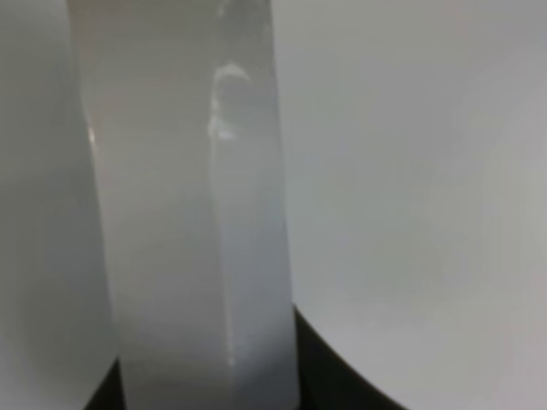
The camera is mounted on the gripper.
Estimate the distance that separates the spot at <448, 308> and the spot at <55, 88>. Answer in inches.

~7.1 in

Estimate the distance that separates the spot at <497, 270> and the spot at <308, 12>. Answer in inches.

~5.3 in

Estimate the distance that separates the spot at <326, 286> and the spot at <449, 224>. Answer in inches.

~2.3 in

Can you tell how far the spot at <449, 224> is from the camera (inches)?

~9.0 in

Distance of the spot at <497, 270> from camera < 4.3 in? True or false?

false

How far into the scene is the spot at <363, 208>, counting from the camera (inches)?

~8.9 in

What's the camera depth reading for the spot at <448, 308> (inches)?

~8.8 in

